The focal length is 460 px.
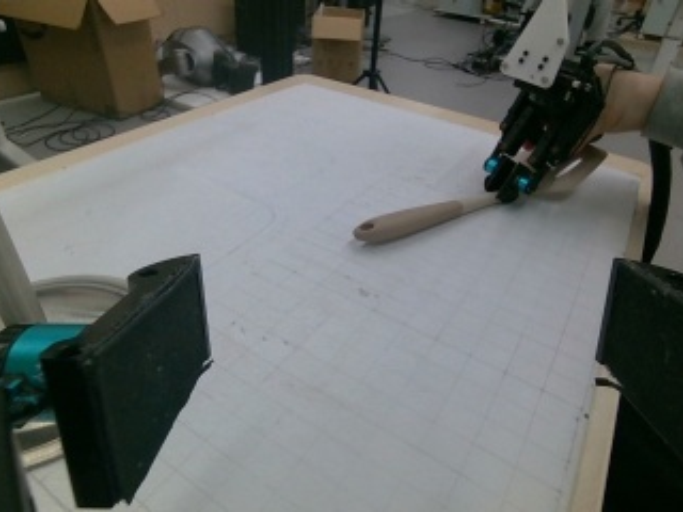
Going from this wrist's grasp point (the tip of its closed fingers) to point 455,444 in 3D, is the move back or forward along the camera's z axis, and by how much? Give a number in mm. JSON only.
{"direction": "forward", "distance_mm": 137}

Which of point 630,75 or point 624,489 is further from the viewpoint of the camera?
point 630,75

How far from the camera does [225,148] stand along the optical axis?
535 mm

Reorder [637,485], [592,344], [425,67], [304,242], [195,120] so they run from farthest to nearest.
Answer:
[425,67] → [195,120] → [304,242] → [592,344] → [637,485]

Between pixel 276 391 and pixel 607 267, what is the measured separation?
30.3 centimetres

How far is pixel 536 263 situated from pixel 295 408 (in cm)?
24.6

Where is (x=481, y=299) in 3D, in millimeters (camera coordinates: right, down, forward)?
(106, 33, 349)

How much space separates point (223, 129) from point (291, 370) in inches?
15.41

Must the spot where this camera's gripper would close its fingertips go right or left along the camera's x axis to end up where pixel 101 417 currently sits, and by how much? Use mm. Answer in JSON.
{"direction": "left", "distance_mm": 45}

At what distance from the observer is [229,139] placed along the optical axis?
1.818 ft

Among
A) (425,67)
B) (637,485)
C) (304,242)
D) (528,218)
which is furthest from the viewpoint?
(425,67)

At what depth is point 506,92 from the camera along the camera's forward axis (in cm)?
288.3

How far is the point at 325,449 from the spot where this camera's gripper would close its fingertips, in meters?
0.163

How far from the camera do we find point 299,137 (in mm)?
572

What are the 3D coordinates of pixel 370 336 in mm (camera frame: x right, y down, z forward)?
(19, 54, 311)

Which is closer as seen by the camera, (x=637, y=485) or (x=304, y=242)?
(x=637, y=485)

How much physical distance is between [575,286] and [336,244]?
0.652 ft

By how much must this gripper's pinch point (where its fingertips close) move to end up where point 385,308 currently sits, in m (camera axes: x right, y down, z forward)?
(0.018, 0.030, 0.221)

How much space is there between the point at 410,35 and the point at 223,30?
162.0 cm

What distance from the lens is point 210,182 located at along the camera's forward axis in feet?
1.537

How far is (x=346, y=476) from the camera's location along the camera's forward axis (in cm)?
23.3

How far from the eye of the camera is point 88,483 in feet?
0.206

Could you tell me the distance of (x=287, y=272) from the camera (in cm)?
36.2

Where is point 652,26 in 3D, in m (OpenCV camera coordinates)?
(2.315, -1.712, 3.352)

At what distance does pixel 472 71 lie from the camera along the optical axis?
3241 mm

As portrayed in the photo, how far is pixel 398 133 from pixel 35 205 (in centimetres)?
41.1
